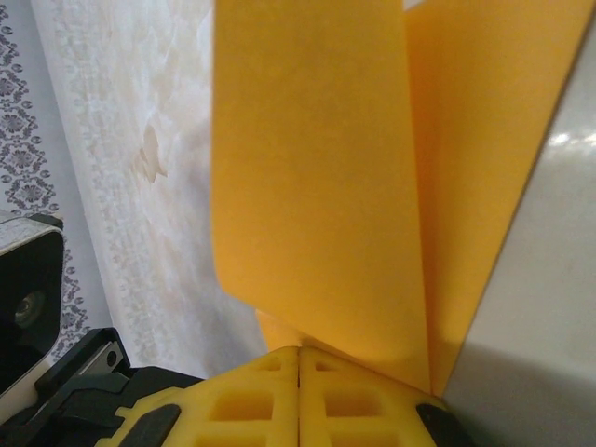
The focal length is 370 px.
Depth of the spot at pixel (325, 352) from the viewer? Give it in mm. No need to be exact.
Answer: 85
Let me know the depth of the upright folded paper seen at (317, 168). Give it in mm. No need to be exact.
Answer: 68
How far away from the viewer does the spot at pixel (326, 345) sit? Give it in mm. No need to be exact.
Answer: 85
